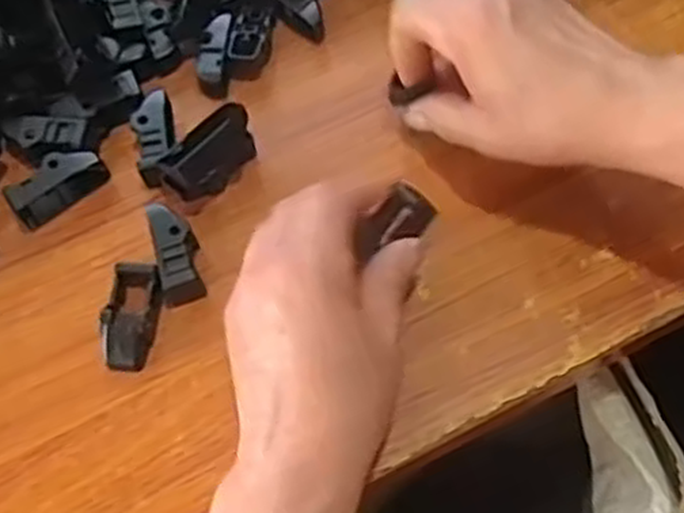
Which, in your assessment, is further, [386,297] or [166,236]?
[166,236]

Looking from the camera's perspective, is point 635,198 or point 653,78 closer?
point 653,78

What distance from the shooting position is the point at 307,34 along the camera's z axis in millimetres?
489

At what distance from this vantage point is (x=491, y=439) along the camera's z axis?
68.8 cm

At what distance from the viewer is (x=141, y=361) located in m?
0.417

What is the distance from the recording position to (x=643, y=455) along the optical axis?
0.469 meters

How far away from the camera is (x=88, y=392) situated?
1.364 ft

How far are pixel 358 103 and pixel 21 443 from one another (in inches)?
9.53

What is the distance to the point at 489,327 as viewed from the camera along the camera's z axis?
41.2cm

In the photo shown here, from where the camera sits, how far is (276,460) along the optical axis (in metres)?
0.333

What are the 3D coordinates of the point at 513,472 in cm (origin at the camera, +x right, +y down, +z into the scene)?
(13.5, 17.1, 68.3)

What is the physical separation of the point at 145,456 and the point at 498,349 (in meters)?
0.171

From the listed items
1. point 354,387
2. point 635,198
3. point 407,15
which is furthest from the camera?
point 635,198

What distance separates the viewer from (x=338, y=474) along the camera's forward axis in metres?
0.334

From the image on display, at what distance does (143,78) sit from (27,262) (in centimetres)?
11.8

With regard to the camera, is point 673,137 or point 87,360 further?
point 87,360

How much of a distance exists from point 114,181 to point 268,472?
201mm

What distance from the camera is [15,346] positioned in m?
0.430

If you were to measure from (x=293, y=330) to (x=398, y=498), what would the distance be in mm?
407

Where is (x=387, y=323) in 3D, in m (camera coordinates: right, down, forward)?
(0.019, 0.028, 0.369)

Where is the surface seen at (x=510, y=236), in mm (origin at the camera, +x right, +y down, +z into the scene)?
(84, -10, 432)

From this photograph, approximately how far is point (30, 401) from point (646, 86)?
1.025ft

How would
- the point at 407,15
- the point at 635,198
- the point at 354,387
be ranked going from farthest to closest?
the point at 635,198 > the point at 407,15 > the point at 354,387
